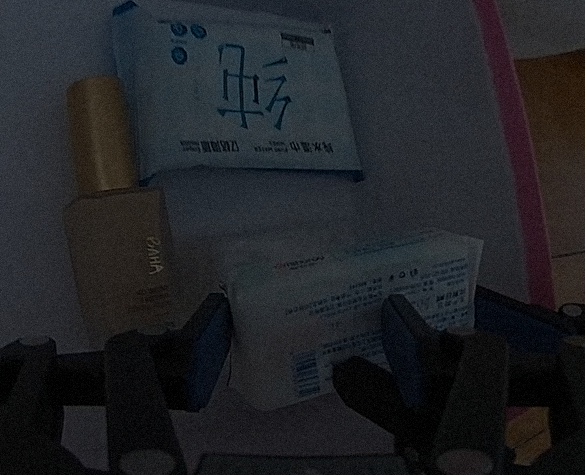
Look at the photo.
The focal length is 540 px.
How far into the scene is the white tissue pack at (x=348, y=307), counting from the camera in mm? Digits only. 154
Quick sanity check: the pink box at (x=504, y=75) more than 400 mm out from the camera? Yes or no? No.
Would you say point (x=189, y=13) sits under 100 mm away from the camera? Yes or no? No.
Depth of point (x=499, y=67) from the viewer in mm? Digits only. 207
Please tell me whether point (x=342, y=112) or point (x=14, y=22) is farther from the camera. point (x=342, y=112)
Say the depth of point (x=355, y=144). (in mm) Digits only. 272
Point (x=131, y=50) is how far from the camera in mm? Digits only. 208
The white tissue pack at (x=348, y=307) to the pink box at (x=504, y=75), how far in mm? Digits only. 124
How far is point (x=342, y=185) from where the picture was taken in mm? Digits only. 279
